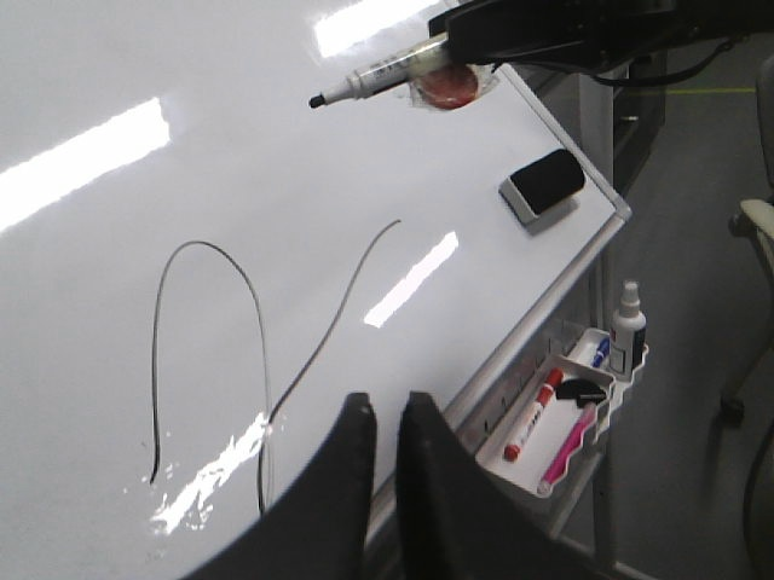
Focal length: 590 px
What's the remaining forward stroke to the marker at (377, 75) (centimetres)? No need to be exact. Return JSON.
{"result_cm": 19}

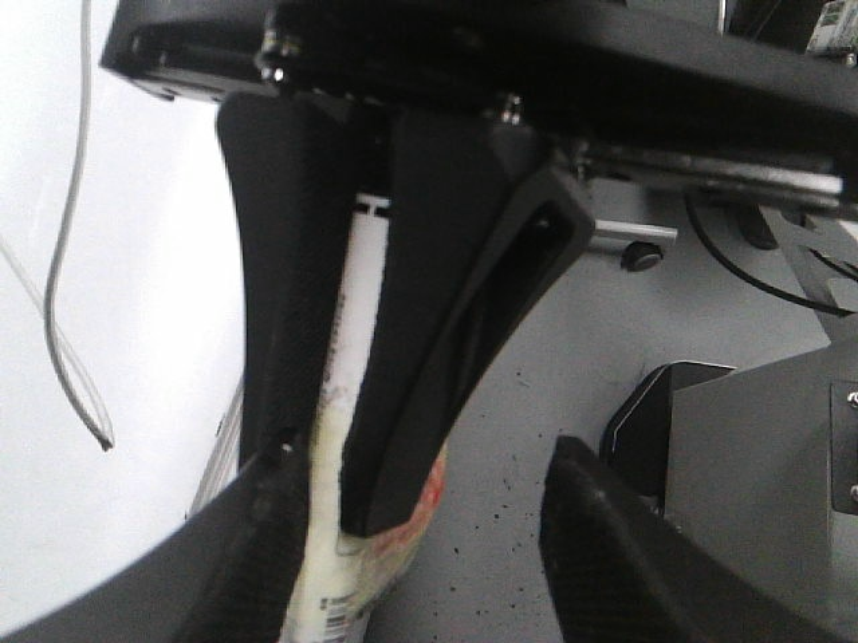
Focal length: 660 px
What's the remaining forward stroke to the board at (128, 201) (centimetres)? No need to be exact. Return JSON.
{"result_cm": 20}

